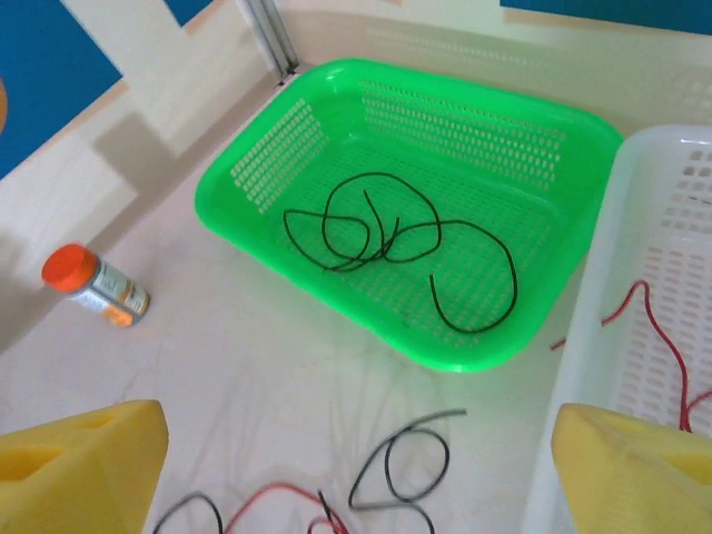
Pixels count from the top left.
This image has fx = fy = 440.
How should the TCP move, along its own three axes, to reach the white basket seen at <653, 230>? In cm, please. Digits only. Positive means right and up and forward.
26.4, -7.3, 29.5
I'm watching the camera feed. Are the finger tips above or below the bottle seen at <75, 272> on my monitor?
Below.
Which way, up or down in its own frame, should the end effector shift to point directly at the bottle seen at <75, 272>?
down
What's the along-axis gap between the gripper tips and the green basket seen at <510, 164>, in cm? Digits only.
38.4
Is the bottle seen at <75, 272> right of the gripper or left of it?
left
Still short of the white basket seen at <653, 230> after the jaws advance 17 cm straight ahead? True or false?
True.
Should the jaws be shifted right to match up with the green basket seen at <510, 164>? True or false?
True.
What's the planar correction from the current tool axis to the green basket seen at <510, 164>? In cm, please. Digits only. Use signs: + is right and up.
15.7, -3.5
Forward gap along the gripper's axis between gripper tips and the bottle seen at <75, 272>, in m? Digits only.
0.320
